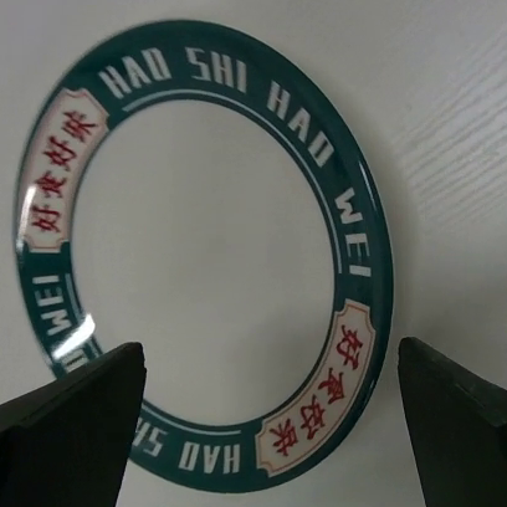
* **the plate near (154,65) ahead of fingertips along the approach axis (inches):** 4.7
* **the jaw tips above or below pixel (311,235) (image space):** below
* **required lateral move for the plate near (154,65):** left
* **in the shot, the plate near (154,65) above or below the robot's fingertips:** above
